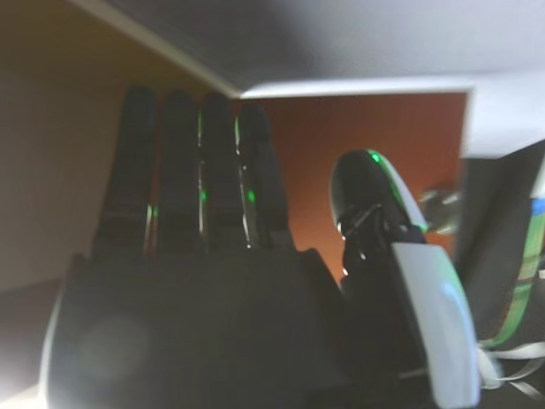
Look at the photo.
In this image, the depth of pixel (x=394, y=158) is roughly 281 mm.
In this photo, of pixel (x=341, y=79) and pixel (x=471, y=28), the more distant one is pixel (x=341, y=79).
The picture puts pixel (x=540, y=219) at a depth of 400 mm.
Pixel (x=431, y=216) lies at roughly 272 mm from the camera.
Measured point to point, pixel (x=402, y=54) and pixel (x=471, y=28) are 57 mm apart.
